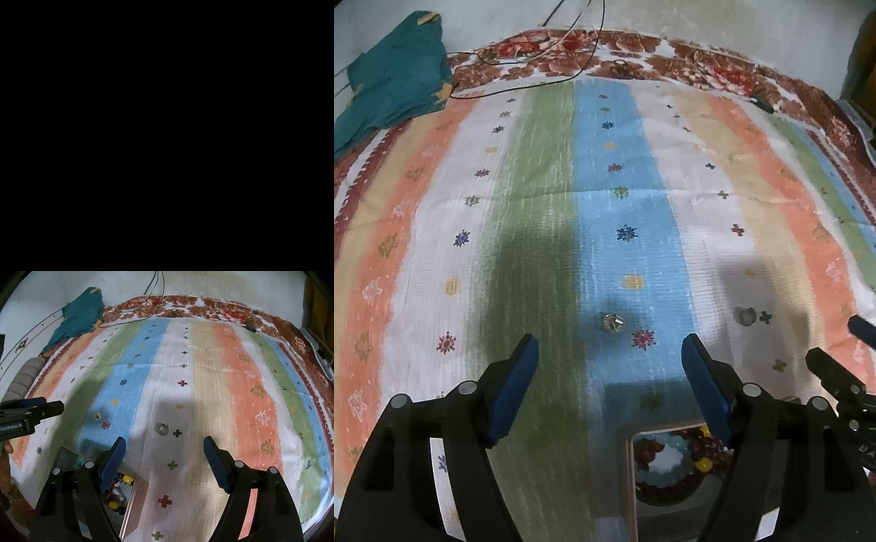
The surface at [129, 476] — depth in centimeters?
17.9
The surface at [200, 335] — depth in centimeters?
41.4
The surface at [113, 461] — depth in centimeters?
8.4
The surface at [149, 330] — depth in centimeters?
45.3
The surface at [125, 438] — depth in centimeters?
22.0
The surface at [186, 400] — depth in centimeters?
25.3
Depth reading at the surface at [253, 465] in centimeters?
17.1
